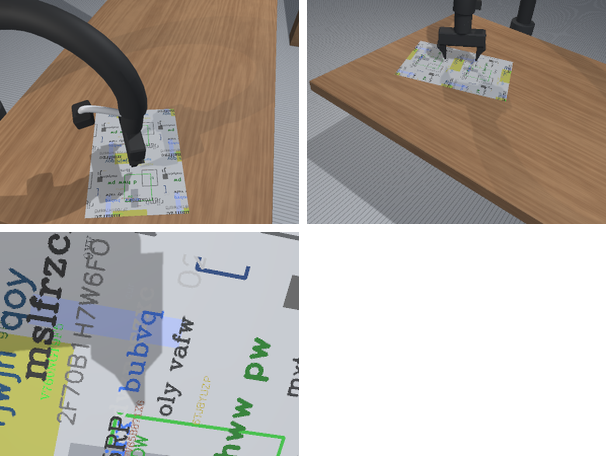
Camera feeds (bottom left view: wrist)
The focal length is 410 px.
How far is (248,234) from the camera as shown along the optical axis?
0.450ft

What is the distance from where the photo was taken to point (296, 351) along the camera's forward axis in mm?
155

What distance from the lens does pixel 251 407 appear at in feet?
0.524

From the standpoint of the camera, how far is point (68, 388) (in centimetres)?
14.4

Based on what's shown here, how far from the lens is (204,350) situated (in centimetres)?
14.9

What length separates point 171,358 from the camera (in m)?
0.147

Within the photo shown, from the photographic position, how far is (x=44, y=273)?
0.423ft

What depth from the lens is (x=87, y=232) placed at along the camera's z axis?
12.7 cm
